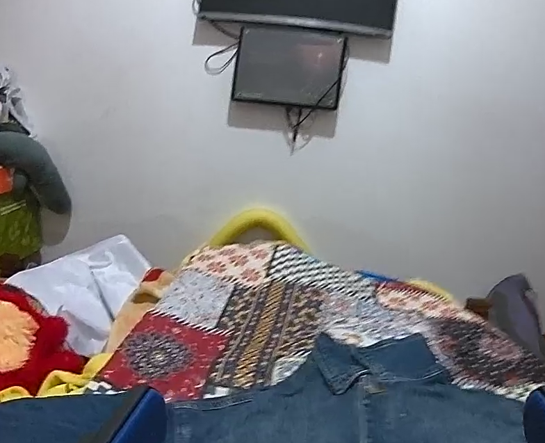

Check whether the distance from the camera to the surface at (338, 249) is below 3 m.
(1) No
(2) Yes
2
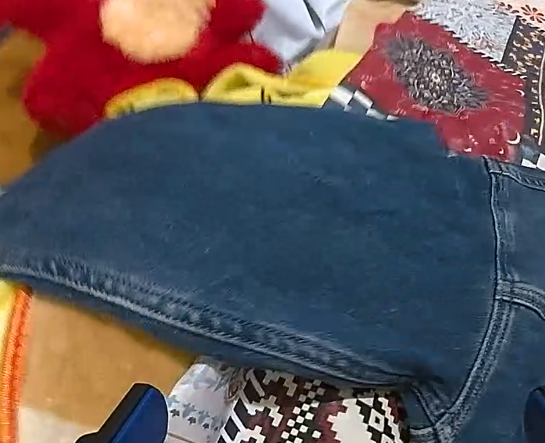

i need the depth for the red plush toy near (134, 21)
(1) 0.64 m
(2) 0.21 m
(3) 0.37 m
3
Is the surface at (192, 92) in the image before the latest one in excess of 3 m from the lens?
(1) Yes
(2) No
2
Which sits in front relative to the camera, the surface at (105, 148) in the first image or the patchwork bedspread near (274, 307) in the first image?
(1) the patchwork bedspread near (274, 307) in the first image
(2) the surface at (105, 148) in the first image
1
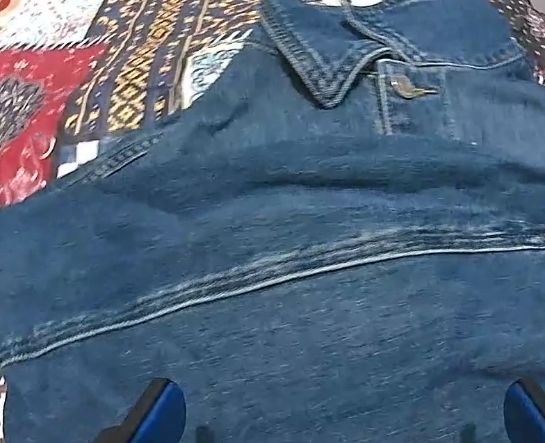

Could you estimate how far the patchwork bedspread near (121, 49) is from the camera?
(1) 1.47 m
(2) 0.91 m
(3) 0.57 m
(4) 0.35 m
4
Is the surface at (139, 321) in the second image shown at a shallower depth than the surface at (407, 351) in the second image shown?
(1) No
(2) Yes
2
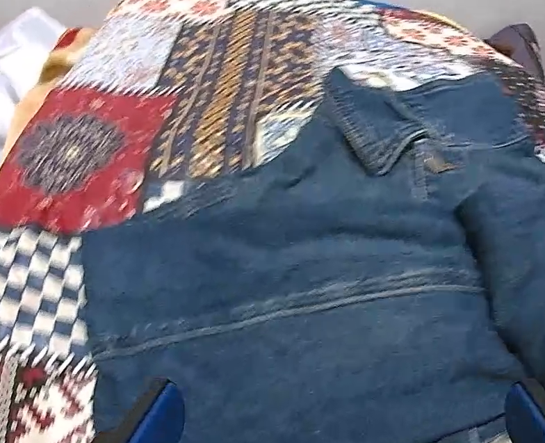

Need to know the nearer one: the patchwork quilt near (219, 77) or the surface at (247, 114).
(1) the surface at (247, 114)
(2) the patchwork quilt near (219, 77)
1
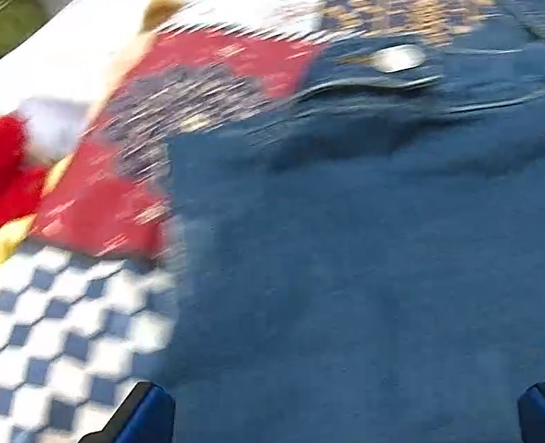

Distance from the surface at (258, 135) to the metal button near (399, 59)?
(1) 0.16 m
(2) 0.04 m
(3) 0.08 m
3
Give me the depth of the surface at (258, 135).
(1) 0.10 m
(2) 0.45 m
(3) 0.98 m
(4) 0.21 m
4
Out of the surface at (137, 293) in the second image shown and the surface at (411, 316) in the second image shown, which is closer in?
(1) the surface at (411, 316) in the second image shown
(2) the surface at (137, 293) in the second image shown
2
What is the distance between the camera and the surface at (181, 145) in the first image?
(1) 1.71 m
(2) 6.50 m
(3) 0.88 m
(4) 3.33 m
1
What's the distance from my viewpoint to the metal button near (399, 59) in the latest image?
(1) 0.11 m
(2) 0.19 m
2
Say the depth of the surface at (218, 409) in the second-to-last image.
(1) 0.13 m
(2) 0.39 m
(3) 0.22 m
3
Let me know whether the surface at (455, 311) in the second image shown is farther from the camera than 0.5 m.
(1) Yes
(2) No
2
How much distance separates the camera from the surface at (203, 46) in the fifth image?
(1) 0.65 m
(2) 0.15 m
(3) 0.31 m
3
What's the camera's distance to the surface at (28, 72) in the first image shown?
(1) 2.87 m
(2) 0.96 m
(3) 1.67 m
3
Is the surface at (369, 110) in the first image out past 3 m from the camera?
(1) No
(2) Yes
1
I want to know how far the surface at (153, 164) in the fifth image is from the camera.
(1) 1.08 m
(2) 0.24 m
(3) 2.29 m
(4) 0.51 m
2
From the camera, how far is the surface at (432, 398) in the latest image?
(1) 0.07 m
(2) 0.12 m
2
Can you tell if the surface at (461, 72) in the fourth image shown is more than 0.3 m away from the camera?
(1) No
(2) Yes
2
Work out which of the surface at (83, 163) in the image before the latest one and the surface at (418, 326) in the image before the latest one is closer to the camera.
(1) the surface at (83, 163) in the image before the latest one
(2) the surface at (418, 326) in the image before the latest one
2
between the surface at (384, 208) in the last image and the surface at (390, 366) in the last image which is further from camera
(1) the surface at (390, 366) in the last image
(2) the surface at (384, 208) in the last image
2
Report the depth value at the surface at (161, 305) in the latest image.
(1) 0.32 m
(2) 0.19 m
2
